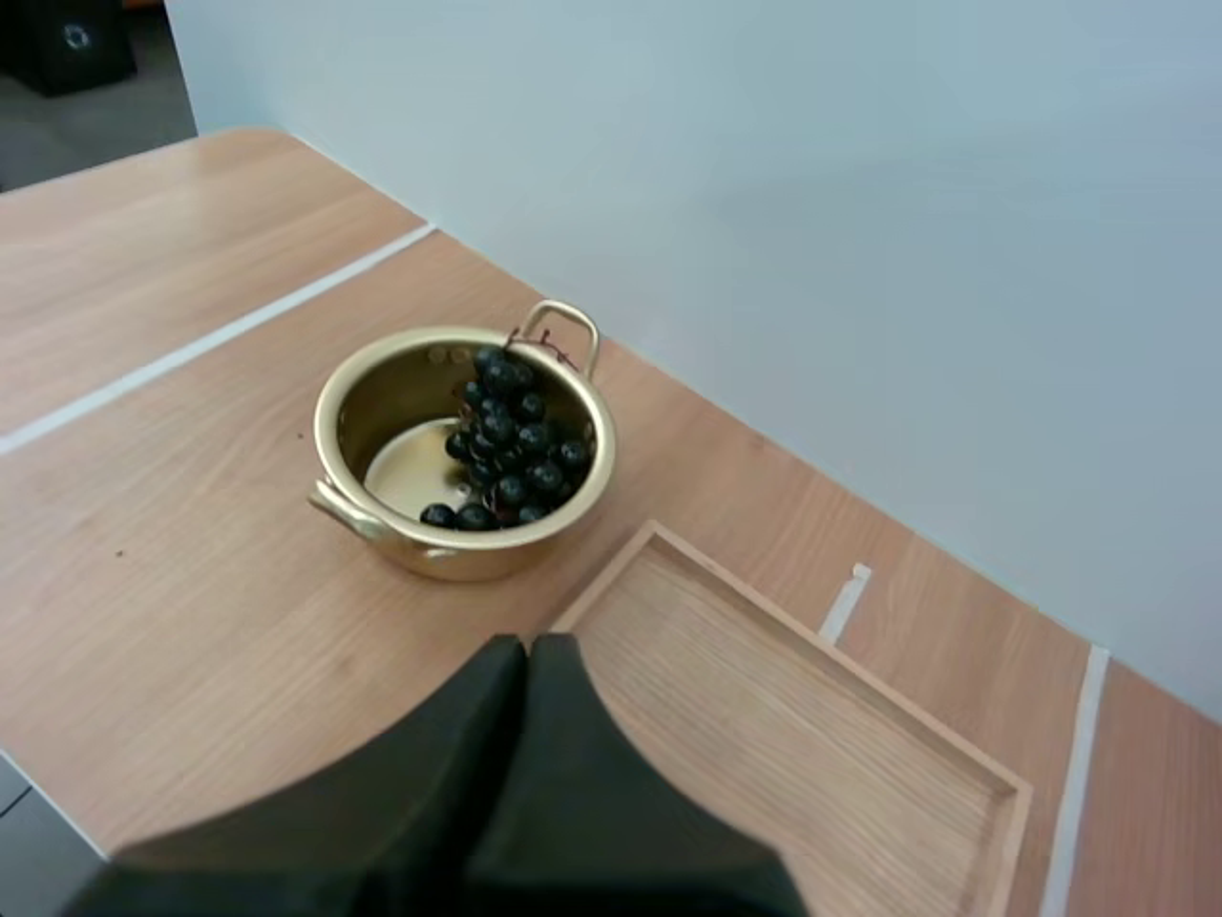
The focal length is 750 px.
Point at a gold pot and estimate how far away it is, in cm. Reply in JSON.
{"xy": [388, 405], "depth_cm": 45.1}
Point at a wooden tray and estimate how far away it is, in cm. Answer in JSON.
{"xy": [888, 816], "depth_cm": 39.1}
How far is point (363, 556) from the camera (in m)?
0.427
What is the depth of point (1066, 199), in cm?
36.9
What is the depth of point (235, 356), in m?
0.502
